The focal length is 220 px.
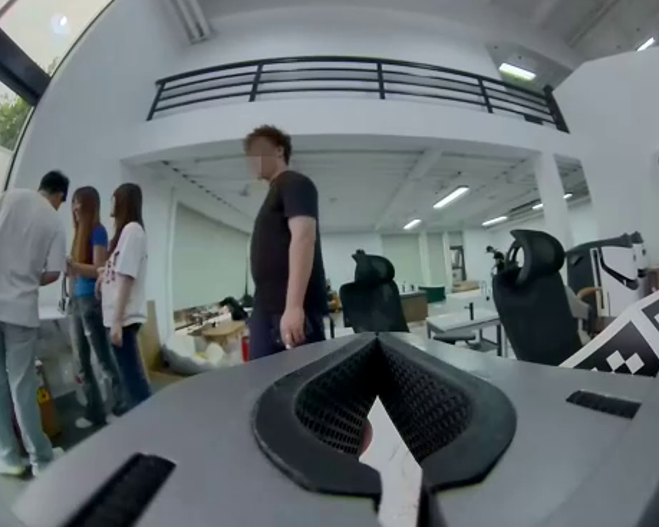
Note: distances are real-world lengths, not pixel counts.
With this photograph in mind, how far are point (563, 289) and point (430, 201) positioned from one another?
4.30m

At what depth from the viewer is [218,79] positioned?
2002mm

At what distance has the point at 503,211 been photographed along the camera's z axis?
15.857ft

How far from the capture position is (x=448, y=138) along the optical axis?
1696mm

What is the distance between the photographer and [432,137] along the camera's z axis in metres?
1.70

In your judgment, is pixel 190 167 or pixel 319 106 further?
pixel 190 167

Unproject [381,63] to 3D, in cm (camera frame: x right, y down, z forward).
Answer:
(52.3, -237.1, 187.3)

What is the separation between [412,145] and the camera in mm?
1906

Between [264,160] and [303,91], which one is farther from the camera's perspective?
[303,91]

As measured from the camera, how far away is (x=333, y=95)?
198.2 cm

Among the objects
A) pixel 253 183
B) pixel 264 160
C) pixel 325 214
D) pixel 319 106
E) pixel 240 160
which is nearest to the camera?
pixel 264 160

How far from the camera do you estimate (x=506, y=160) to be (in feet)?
7.59

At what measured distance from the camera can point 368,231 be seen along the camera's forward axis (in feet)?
20.95

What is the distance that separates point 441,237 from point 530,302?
21.751 feet

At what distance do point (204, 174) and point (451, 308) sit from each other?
521.6 centimetres

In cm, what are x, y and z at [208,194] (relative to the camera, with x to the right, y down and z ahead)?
(-229.4, -120.5, 378.5)

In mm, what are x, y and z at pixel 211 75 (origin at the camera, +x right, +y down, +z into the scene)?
(-1626, -2263, 2036)

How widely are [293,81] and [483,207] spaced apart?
17.306 feet

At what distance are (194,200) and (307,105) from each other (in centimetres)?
277.0

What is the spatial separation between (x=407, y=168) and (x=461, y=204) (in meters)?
2.57

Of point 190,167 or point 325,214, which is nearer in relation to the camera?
point 190,167

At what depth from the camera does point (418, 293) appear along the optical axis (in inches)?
159.37

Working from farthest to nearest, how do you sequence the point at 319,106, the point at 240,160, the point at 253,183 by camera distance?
the point at 253,183, the point at 240,160, the point at 319,106
